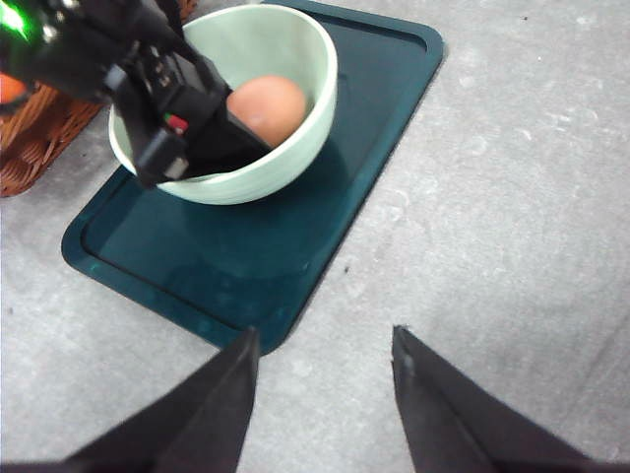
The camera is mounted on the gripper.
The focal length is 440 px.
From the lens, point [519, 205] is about 10.2 inches away.
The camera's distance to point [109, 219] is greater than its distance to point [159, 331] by 1.5 inches.
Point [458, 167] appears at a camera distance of 10.9 inches.
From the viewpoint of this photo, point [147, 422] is 3.1 inches away.
